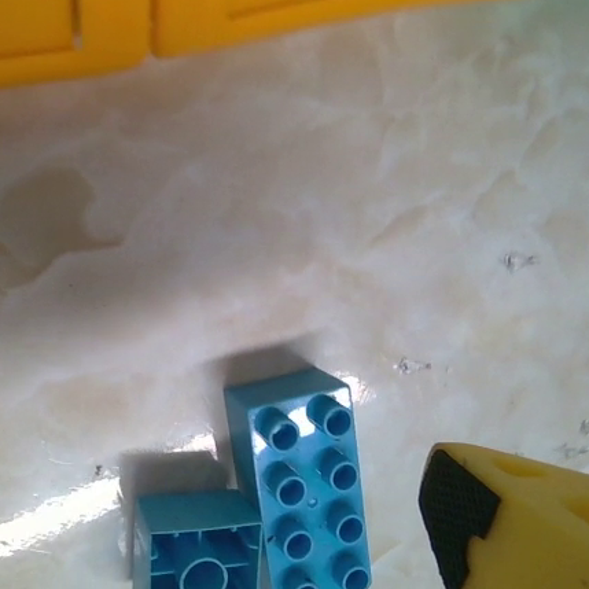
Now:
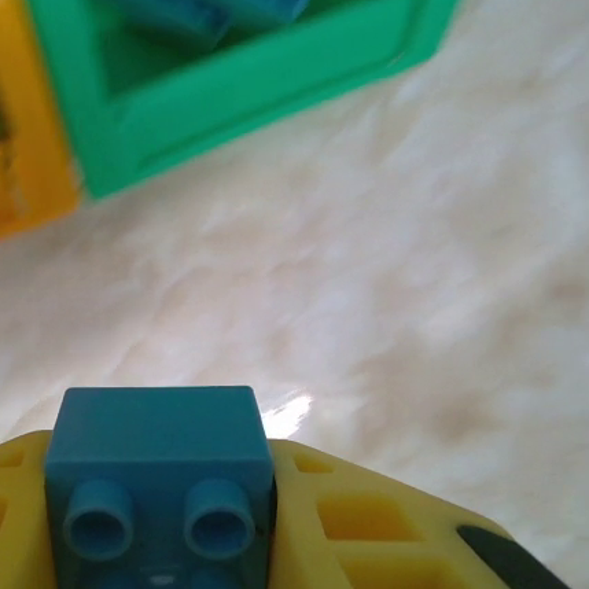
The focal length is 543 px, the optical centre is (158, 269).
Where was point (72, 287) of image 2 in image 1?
[466, 97]
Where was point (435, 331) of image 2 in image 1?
out of view
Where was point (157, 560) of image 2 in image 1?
moved
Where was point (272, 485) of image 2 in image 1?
on the gripper
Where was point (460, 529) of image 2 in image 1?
on the gripper
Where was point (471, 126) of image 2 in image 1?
out of view
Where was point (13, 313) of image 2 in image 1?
[410, 109]
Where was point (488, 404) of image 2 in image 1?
out of view
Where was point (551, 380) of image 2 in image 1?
out of view
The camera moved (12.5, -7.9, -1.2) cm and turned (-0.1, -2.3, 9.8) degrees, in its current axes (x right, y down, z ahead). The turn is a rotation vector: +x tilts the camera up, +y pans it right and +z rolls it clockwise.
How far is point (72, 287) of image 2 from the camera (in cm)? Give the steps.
In image 1: (466, 97)
Lens distortion: small
Corrected for the turn = (466, 97) rotated by (0.1, 2.3, -9.8) degrees = (461, 39)
Disparity in x = 461 − 72 = 389 px
Pixels from centre = 461 − 158 = 303 px
Depth = (focal length × move right − pixels from centre × move ahead) / disparity = (543 × 12.5 − 303 × (-1.2)) / 389 = (6787.5 − (-363.6)) / 389 = 7151.1 / 389 = 18.4 cm
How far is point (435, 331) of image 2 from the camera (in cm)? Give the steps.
In image 1: out of view, so can't triangulate
Estimated depth ≈ 20.9 cm
